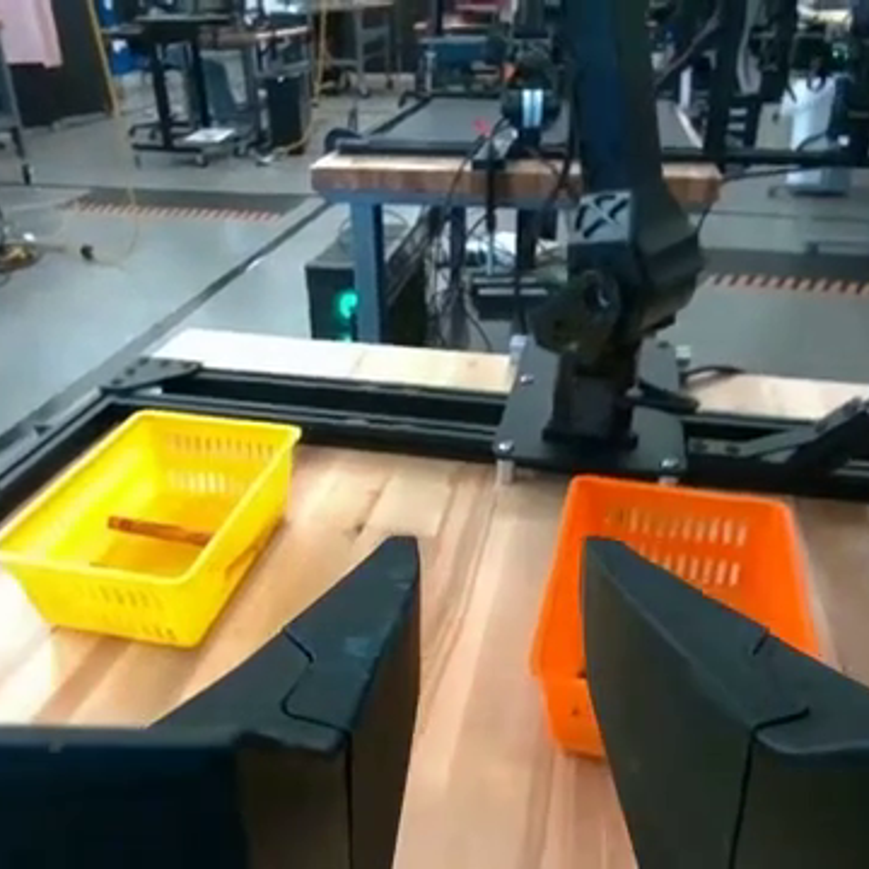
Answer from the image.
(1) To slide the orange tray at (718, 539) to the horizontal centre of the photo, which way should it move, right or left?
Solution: left
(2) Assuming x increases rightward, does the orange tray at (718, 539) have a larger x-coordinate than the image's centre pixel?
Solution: yes
